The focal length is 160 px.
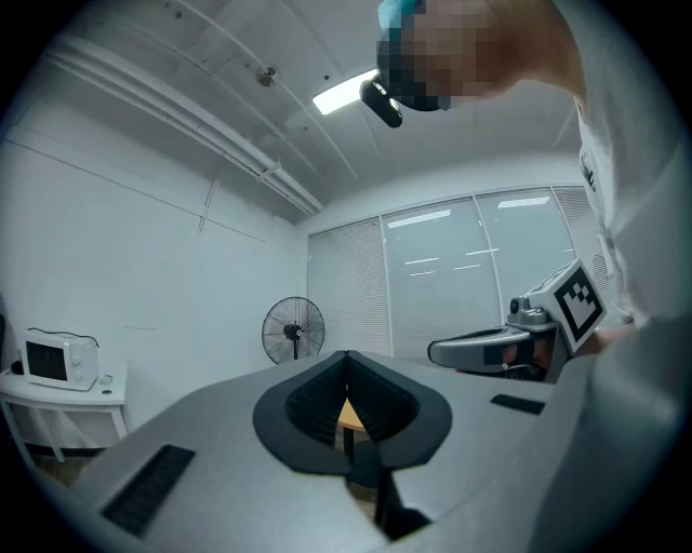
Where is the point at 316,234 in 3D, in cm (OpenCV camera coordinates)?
(-47.8, -63.0, 243.1)

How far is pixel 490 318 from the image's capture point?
4.302 ft

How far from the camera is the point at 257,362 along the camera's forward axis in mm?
1724

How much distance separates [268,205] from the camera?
2197 mm

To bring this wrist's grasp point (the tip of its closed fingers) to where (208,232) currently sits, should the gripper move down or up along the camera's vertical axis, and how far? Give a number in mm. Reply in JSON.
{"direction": "up", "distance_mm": 512}

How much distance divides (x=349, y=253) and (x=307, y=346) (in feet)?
4.18

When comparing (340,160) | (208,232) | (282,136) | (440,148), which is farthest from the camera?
(340,160)

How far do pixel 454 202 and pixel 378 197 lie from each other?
972 millimetres

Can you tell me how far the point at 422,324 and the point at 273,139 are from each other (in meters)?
3.18

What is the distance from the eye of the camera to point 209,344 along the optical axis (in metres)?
1.27

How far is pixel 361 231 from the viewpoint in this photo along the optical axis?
2.11 m

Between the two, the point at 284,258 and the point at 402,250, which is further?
the point at 284,258

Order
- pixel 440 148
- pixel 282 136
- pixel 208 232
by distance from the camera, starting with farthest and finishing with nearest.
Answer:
pixel 440 148
pixel 282 136
pixel 208 232

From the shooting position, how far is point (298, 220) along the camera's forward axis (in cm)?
264.8

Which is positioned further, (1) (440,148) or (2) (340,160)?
(2) (340,160)

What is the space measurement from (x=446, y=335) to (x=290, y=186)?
2.55 meters

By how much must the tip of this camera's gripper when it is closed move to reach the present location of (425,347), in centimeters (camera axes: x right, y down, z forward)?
(80.6, 69.5, 143.3)

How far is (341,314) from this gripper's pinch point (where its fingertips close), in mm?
1970

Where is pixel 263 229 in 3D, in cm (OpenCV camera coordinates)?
(-116.7, -64.7, 207.8)

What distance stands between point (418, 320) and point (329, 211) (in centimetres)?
196.5

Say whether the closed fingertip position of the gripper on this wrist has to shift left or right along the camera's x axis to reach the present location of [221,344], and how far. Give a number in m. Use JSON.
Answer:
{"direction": "left", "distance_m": 1.323}

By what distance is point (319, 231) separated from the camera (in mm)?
2390

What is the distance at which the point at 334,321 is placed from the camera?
80.88 inches

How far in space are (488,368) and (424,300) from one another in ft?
5.53

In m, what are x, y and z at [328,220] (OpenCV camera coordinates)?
(-0.293, -0.832, 2.379)

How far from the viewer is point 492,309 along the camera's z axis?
1.31m

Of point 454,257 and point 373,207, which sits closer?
point 454,257
